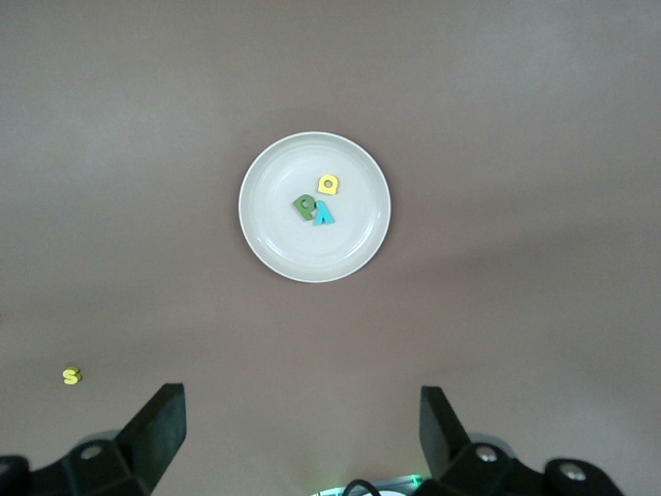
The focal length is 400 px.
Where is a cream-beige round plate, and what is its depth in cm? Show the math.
Pixel: (271, 243)
Edges: (239, 207), (390, 207)
Apparent span = 390 - 239 = 151 px
Actual span ≈ 20.0 cm
Distance = focal length · actual span / apparent span = 400 · 20.0 / 151 = 53.0 cm
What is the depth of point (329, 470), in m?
0.657
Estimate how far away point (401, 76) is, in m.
0.508
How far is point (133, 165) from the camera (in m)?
0.526
